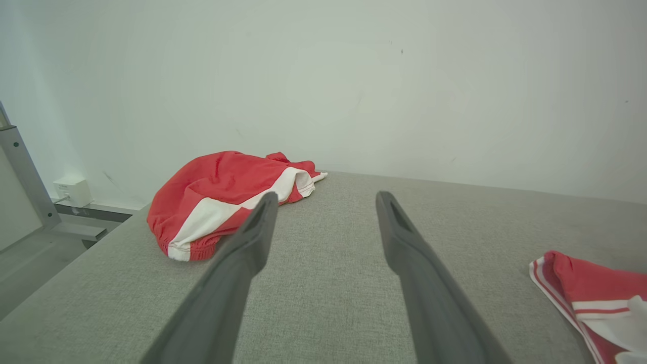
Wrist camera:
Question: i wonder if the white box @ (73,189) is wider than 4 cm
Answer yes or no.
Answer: yes

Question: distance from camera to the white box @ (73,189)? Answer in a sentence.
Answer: From where the picture was taken, the white box @ (73,189) is about 772 mm away.

